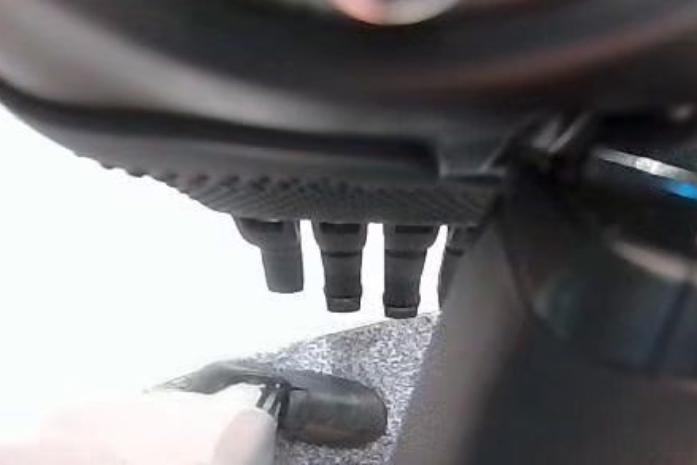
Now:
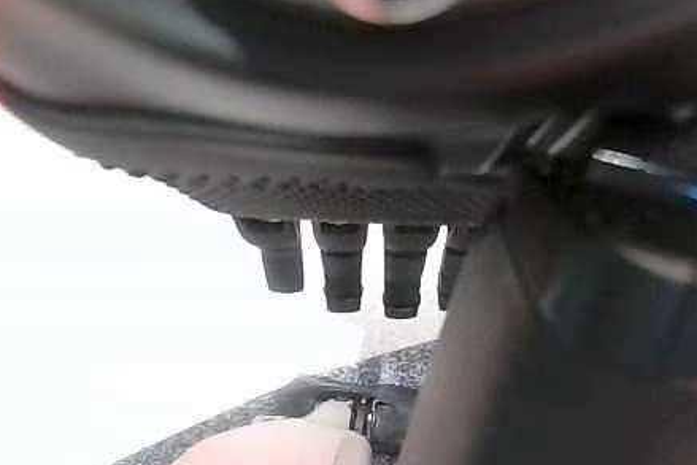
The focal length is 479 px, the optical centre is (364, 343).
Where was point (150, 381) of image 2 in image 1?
[53, 361]
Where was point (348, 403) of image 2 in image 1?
[260, 387]
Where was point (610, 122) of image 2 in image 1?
on the gripper
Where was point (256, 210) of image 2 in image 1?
on the gripper
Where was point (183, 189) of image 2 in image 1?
on the gripper
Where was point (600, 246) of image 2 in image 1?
on the gripper
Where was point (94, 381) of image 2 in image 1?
out of view
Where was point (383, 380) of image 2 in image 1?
[302, 366]
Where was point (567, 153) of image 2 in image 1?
on the gripper
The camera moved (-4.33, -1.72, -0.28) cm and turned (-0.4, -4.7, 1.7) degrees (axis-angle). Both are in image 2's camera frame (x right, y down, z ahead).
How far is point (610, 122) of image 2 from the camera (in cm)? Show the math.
Match in image 1: it moves with the camera, so can't triangulate
Estimated depth ~ 7.0 cm
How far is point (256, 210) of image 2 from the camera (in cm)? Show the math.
Match in image 1: it moves with the camera, so can't triangulate
Estimated depth ~ 9.4 cm
